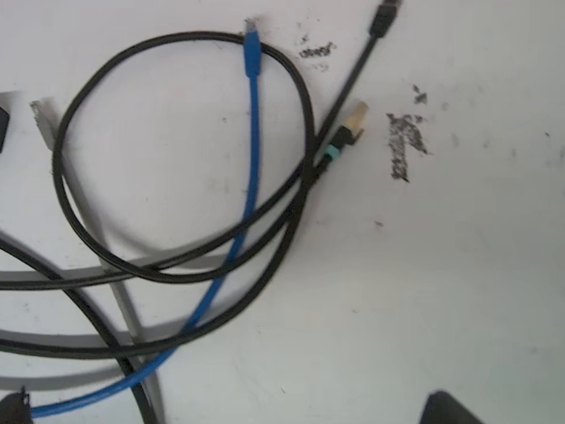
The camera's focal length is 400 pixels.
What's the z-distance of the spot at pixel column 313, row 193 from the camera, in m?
Looks like 0.27 meters.
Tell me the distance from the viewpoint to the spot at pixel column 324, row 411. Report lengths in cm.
About 23 centimeters from the camera.
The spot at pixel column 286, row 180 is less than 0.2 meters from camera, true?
no
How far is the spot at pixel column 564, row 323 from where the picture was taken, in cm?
Roughly 24 centimeters.
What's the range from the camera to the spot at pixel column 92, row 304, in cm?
That's 25 centimeters.
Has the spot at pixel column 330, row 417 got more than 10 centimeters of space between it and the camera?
yes
